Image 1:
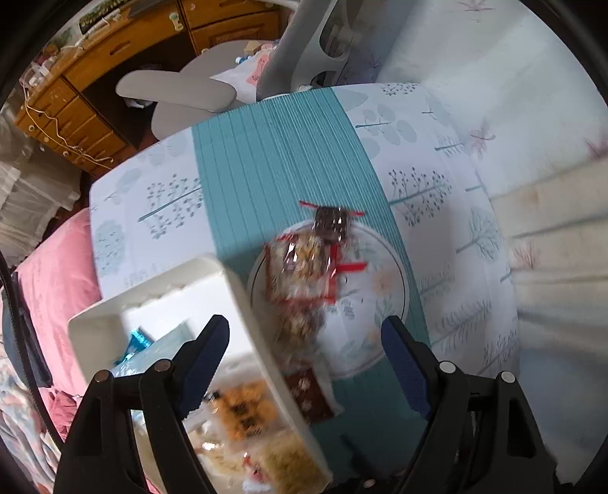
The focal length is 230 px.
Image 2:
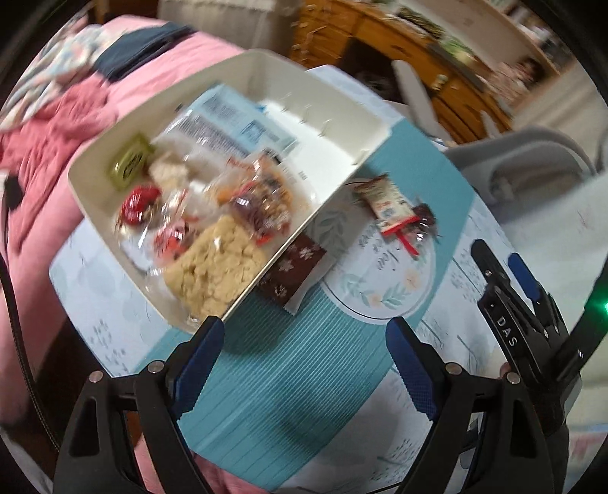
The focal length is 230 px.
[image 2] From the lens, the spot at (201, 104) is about 0.214 m away.
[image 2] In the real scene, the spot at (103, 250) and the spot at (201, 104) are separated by 0.207 m, point to point.
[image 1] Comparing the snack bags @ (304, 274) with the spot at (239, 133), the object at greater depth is the spot at (239, 133).
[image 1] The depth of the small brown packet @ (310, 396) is 0.244 m.
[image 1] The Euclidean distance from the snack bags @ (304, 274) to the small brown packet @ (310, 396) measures 0.149 m.
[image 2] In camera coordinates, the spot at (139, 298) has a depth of 0.198 m.
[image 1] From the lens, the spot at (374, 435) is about 0.253 m away.
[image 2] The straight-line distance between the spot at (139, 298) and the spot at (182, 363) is 0.179 m.
